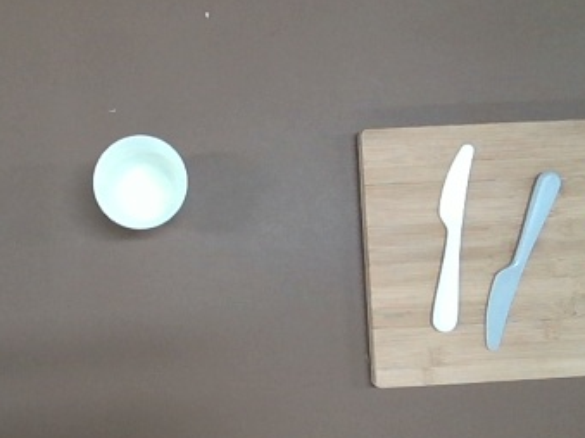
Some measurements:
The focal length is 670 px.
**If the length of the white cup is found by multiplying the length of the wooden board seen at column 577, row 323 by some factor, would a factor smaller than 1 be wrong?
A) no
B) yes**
A)

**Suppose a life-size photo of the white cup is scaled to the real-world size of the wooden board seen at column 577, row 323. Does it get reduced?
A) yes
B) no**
B)

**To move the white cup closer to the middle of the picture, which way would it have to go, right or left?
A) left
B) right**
B)

